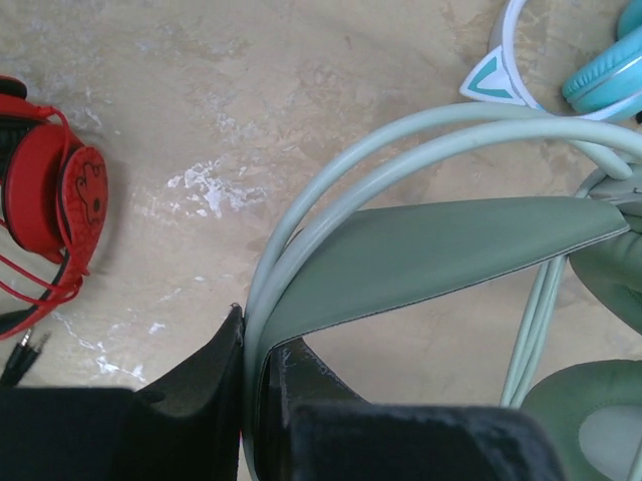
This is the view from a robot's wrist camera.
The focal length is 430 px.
Report the depth difference of the surface at (561, 162) with respect to the surface at (55, 284). Give it in millimetres. Roughly is fine. 130 millimetres
What distance is there between the surface at (182, 210) and the surface at (562, 424), in millimetres? Roughly is fine. 278 millimetres
Looking at this photo, what's the depth of the surface at (182, 210), in millimetres? Roughly is fine. 336 millimetres
